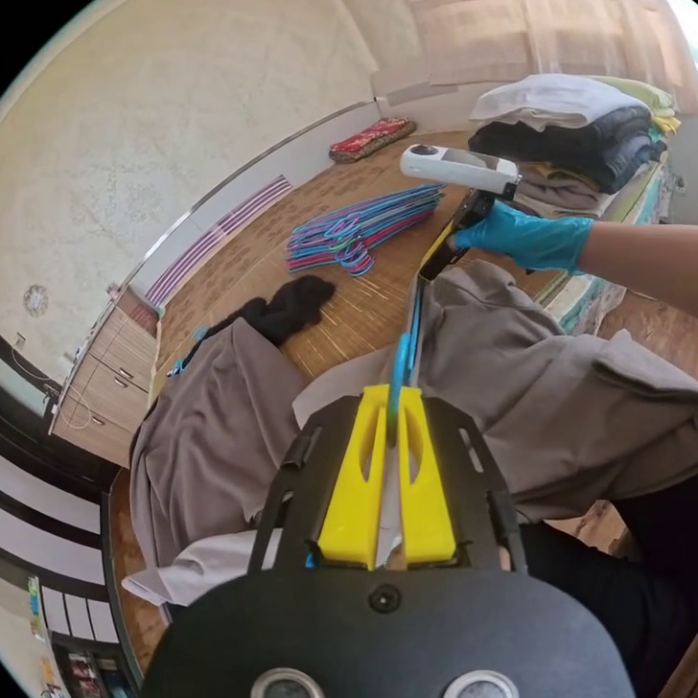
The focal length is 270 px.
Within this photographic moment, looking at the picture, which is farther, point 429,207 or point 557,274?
point 429,207

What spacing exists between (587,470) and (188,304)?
5.563 ft

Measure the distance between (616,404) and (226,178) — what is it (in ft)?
7.25

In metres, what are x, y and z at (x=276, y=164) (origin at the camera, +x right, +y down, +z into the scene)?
(-0.562, -1.331, 1.713)

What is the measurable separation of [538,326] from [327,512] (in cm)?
36.3

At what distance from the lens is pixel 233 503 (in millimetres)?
378

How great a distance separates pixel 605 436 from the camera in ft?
0.57

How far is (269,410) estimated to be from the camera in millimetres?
448

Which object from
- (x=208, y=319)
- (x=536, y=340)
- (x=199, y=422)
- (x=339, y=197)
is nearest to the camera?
(x=536, y=340)

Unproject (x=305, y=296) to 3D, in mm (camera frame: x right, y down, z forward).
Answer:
(-99, -118, 608)

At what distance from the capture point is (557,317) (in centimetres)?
32.9

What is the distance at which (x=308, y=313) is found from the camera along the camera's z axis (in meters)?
0.60

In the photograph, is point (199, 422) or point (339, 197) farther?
point (339, 197)

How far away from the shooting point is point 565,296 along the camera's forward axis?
345mm

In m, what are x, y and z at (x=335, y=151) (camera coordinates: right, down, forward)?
(-0.154, -1.443, 1.727)

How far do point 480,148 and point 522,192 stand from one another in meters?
0.13

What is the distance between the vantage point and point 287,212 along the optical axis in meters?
1.48

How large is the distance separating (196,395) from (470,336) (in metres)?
0.64

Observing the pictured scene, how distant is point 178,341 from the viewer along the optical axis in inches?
44.16

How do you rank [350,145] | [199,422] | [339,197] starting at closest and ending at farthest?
[199,422] < [339,197] < [350,145]

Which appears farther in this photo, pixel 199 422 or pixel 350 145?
pixel 350 145

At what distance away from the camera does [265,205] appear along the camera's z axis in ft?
5.92

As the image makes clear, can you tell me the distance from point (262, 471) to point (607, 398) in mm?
476
